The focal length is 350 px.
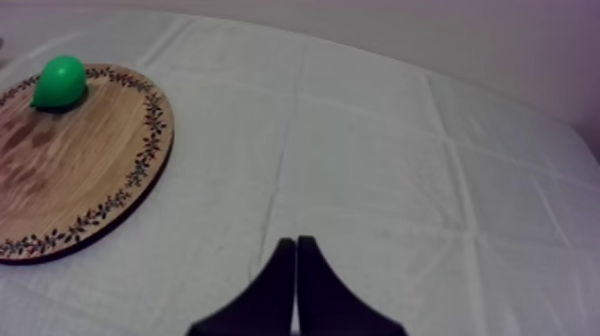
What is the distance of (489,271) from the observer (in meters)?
0.33

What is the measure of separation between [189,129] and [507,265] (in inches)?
15.49

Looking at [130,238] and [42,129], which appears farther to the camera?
[42,129]

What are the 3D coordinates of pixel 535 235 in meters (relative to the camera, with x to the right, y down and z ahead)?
(0.297, 0.087, 0.382)

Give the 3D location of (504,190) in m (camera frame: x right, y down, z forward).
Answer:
(0.270, 0.030, 0.429)

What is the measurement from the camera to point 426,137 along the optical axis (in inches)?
18.39

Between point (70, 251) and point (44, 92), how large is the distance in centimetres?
20.7

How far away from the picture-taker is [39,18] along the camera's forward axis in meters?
0.48

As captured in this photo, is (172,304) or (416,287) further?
(416,287)

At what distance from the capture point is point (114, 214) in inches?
10.42

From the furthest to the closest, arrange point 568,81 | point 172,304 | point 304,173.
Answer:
point 568,81 > point 304,173 > point 172,304

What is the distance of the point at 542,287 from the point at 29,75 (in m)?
0.74

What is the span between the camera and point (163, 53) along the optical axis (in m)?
0.47

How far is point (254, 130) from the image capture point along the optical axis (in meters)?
0.40

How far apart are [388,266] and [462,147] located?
25.5cm

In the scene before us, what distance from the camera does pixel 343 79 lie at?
52.2cm

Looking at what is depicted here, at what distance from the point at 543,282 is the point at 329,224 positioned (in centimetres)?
27.4

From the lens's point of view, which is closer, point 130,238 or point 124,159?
point 130,238

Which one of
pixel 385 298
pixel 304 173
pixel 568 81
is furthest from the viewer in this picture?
pixel 568 81

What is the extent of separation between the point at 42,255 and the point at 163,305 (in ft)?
0.38

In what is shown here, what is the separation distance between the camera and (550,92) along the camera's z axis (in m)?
0.62

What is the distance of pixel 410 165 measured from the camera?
0.42 m

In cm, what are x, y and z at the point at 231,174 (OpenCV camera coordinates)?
(-7.8, 0.5, 34.2)
